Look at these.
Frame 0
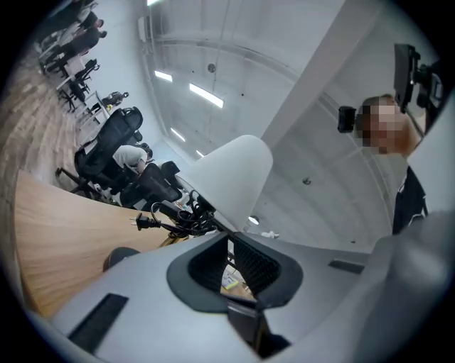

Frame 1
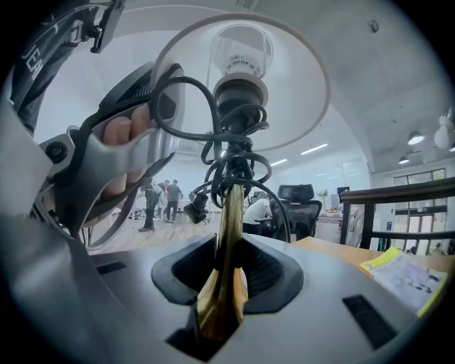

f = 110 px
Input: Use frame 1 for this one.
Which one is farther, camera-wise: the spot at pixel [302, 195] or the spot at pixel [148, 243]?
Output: the spot at pixel [148, 243]
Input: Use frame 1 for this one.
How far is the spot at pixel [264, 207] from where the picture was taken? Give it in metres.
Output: approximately 1.43 metres
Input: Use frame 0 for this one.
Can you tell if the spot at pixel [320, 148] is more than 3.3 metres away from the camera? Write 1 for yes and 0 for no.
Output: 0
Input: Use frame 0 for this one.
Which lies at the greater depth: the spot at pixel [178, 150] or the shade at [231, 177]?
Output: the spot at pixel [178, 150]
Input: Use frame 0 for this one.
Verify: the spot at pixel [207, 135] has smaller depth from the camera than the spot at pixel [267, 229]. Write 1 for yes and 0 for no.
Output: 1
